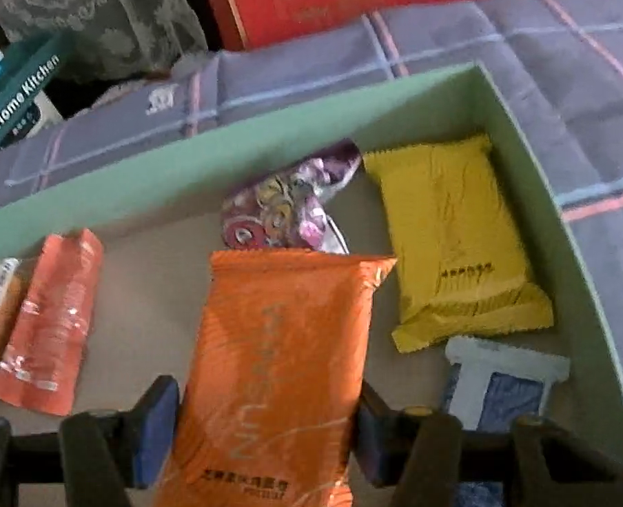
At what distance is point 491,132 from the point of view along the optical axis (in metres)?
0.245

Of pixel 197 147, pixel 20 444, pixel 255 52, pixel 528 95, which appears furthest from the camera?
pixel 255 52

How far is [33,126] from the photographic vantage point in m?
0.819

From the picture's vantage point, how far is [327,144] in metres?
0.273

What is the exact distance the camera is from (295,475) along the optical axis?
10.9cm

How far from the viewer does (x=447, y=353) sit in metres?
0.201

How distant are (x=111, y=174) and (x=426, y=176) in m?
0.177

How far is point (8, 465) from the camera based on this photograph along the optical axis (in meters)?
0.068

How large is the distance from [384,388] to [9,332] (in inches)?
9.32

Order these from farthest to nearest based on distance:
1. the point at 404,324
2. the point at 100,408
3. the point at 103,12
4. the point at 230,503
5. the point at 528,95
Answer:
the point at 103,12 > the point at 528,95 > the point at 100,408 > the point at 404,324 > the point at 230,503

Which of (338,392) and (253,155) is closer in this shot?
(338,392)

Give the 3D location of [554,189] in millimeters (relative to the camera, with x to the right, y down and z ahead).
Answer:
(129, -34, 248)

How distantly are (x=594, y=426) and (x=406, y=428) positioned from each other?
11.0cm

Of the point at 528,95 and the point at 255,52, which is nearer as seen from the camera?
the point at 528,95

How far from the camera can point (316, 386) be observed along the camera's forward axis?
0.120 meters

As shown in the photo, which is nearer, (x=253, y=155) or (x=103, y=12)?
(x=253, y=155)

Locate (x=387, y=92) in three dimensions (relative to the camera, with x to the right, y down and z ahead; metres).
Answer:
(0.040, -0.082, 0.251)

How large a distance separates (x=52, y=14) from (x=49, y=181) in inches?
26.40

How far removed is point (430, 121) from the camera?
0.262m

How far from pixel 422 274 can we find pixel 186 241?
0.481 ft

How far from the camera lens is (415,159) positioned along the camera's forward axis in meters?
0.259

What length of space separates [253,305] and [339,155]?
0.126 meters

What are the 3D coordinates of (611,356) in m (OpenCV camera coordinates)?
(0.095, 0.031, 0.139)
